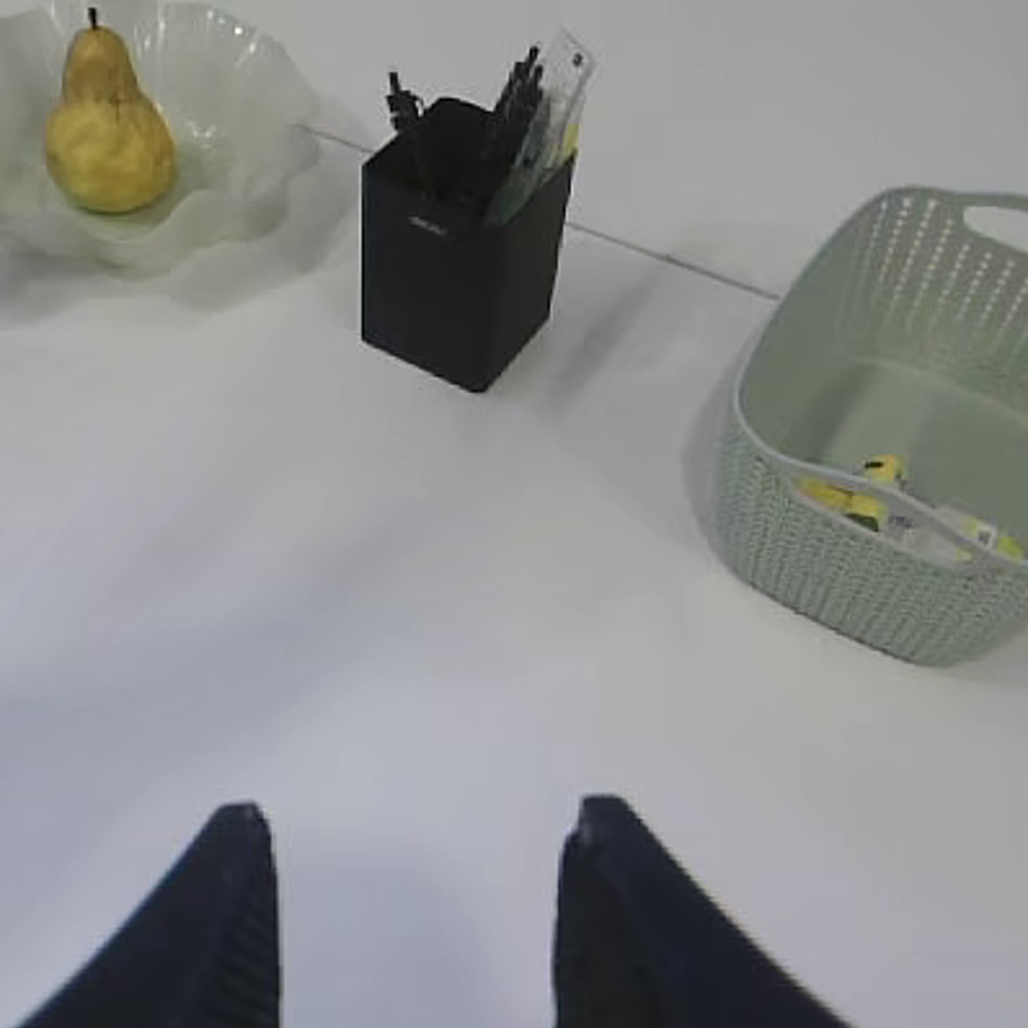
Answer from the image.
Poking the pear so it moves away from the image's vertical centre line: right or left side?
Options: right | left
-> right
Mirror this picture across its vertical midline: is the pear now right or left of centre?
Options: left | right
-> right
